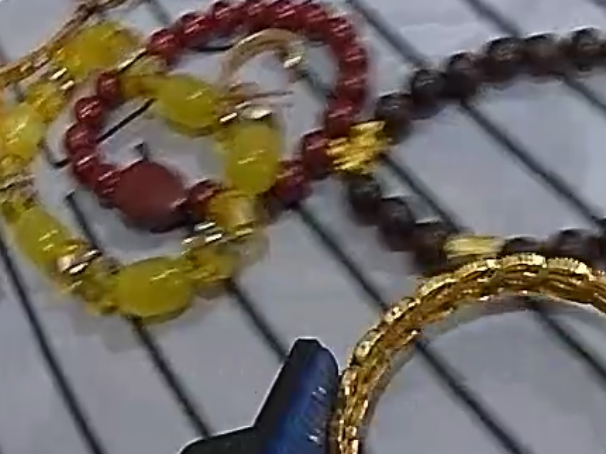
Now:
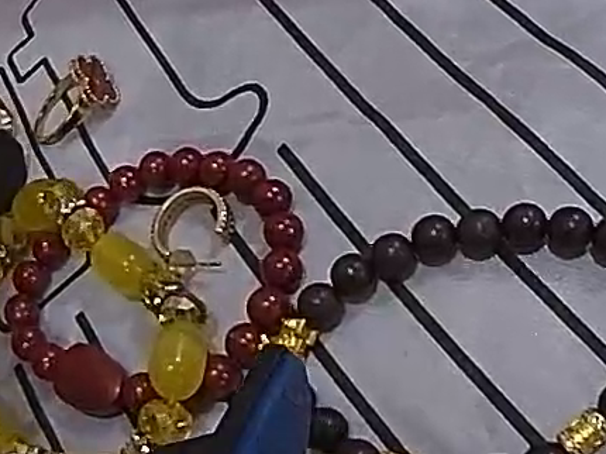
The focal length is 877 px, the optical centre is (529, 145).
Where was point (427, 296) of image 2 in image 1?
[492, 110]
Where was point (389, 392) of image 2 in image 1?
[459, 186]
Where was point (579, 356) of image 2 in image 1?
out of view
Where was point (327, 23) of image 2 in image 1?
out of view
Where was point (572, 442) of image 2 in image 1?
out of view
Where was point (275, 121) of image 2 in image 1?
out of view
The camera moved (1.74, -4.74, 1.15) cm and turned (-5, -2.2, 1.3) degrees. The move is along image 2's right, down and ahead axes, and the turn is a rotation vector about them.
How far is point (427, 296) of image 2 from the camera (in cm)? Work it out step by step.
Match in image 1: (492, 110)
Lens distortion: small
Without the rotation = (492, 110) rotated by (5, 2.2, -1.3) degrees = (524, 33)
Disparity in y = 33 - 296 = -263 px
Pixels from centre = 33 - 145 = -112 px
Depth = (focal length * move down - pixels from centre * move ahead) / disparity = (877 * (-4.74) - (-112) * 1.15) / (-263) = (-4156.98 - (-128.8)) / (-263) = -4028.18 / (-263) = 15.3 cm
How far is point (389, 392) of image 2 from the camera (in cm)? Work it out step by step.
Match in image 1: (459, 186)
Lens distortion: too large to triangulate
Estimated depth ≈ 14.4 cm
